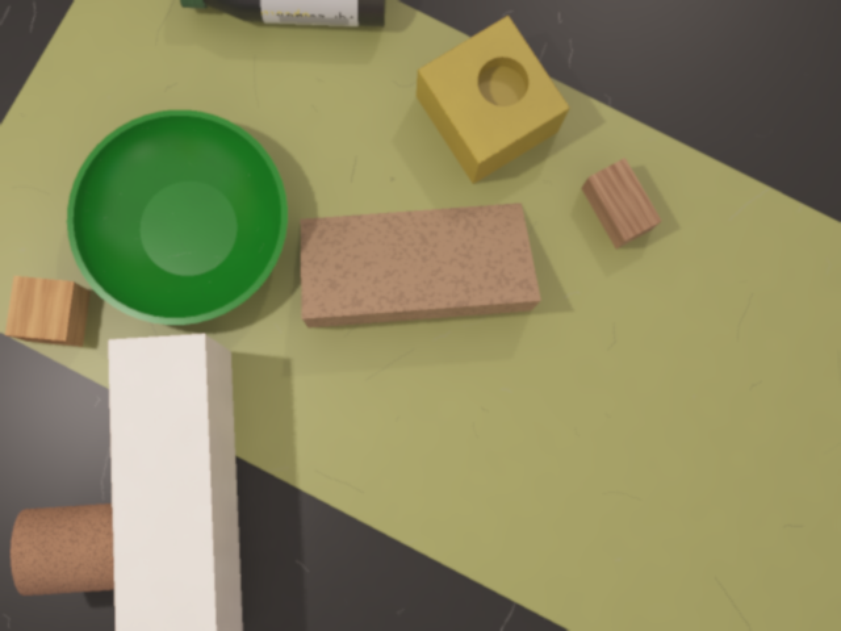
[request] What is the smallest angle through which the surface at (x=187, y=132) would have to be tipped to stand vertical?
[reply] 37 deg
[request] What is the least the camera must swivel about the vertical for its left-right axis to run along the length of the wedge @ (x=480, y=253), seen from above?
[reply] 5 deg
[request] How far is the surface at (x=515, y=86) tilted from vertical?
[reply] 89 deg
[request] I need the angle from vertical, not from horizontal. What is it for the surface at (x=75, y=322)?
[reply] 0 deg
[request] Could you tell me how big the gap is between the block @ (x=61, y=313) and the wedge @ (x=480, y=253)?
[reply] 12 centimetres
